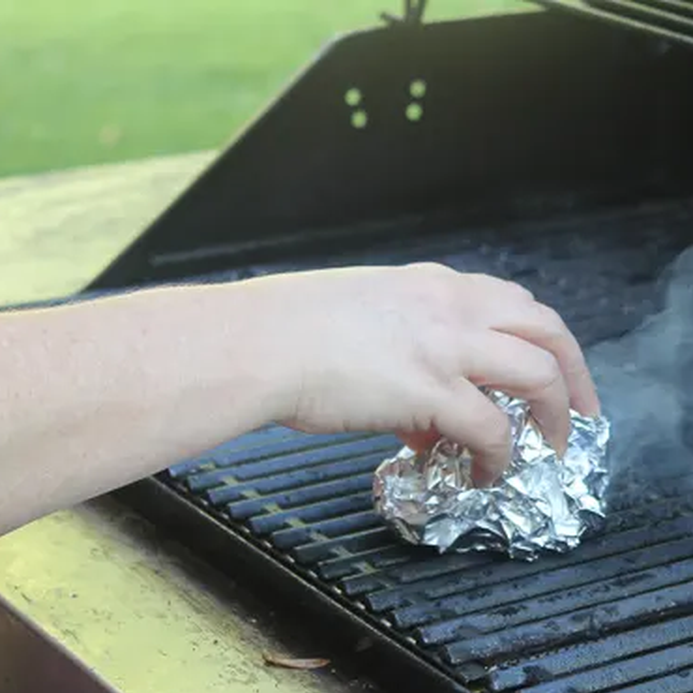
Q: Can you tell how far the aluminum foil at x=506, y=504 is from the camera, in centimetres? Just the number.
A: 104.6
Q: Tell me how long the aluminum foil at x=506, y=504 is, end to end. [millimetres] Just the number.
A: 95
